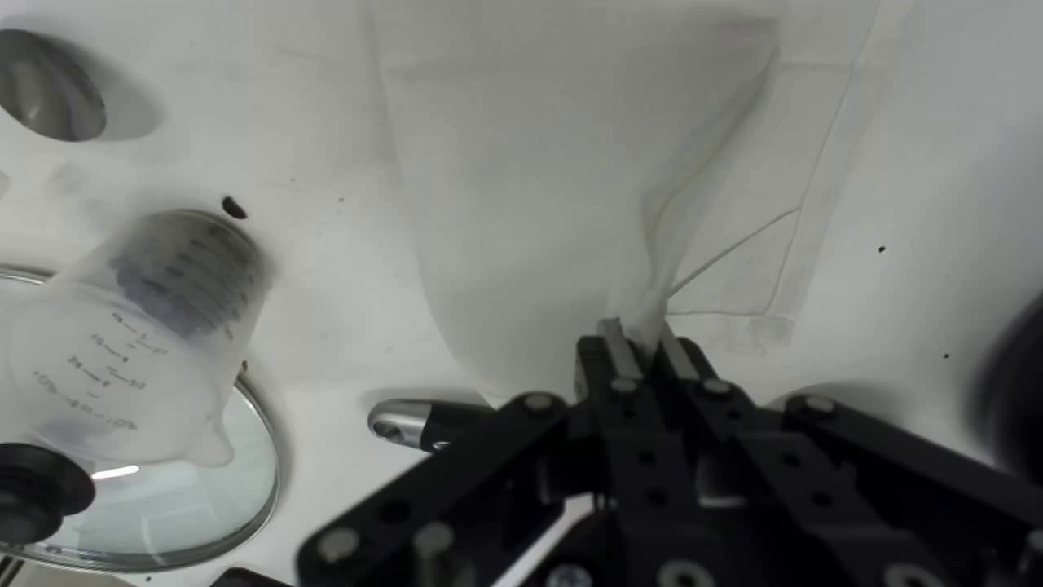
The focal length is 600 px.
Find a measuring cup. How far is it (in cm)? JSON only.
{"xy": [128, 335], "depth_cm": 21.6}
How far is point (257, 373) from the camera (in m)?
0.34
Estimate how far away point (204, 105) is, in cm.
24.9
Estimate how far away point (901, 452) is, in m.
0.11
